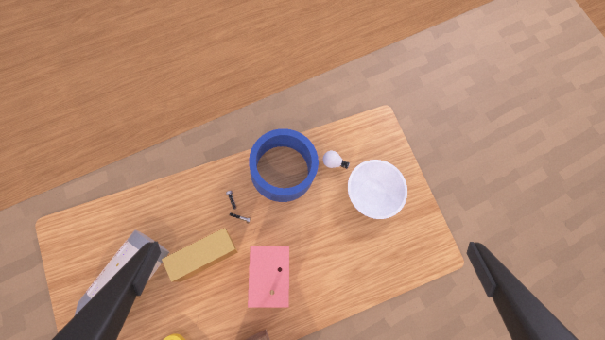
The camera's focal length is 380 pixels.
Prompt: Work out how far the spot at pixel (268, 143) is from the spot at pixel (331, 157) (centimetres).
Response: 9 cm.

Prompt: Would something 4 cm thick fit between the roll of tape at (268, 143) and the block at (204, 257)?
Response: Yes.

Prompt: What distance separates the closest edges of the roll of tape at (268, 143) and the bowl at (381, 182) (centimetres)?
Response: 5 cm.

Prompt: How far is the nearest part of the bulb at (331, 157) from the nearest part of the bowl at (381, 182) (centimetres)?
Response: 1 cm.

